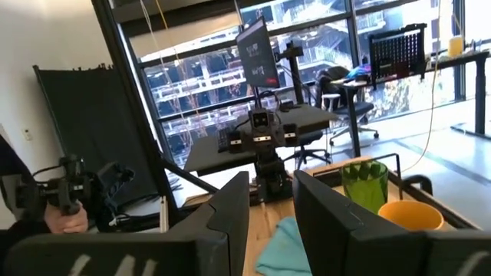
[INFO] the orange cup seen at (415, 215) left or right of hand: right
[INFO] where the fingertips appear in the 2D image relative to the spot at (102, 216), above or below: above
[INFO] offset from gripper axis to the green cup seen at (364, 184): right: 21.7 centimeters, down: 20.0 centimeters
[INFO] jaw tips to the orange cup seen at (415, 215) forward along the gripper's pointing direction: 24.6 centimeters
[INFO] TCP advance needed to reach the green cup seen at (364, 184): 33.2 centimeters
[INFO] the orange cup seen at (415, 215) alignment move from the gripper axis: right: 26.6 centimeters, down: 20.7 centimeters
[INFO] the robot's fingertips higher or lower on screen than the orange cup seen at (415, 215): higher
